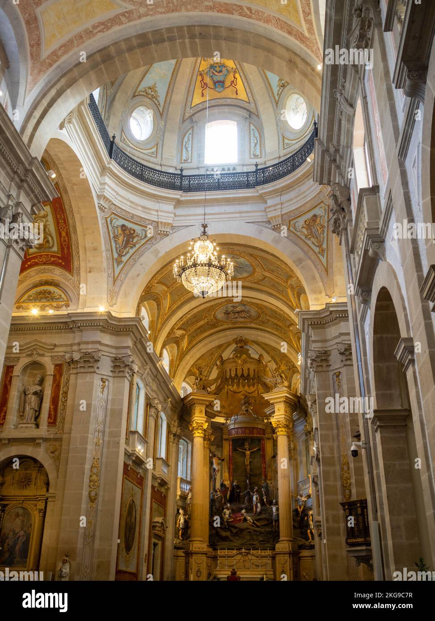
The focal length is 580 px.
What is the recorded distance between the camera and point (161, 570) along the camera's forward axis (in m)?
19.6

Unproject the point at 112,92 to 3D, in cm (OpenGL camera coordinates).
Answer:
(-305, 630, -1677)

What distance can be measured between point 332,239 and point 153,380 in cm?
795

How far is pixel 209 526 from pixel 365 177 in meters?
18.6

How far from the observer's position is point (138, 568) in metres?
16.4

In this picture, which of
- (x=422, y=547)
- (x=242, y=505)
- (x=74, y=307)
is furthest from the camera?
(x=242, y=505)

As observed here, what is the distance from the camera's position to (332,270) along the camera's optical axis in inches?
640

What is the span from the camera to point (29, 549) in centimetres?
1359

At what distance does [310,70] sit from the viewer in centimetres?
1025

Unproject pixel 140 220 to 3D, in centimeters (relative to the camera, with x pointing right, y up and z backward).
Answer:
(-228, 267, -1727)

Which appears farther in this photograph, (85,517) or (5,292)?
(85,517)

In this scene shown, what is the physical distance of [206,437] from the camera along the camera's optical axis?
24.3 m

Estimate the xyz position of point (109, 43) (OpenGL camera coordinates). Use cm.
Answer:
(-200, 496, -1076)

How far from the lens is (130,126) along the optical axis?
58.6 feet

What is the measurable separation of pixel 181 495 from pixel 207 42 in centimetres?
1767

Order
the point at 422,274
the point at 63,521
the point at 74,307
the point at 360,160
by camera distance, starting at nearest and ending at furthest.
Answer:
the point at 422,274 < the point at 360,160 < the point at 63,521 < the point at 74,307

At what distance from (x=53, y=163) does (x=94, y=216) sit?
1955 millimetres

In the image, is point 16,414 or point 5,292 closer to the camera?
point 5,292

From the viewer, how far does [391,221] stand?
626 cm

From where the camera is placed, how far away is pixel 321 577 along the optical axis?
17234 mm

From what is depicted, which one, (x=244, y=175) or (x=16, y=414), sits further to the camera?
(x=244, y=175)

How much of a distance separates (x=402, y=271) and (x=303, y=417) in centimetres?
1951

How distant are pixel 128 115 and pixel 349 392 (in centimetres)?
1047
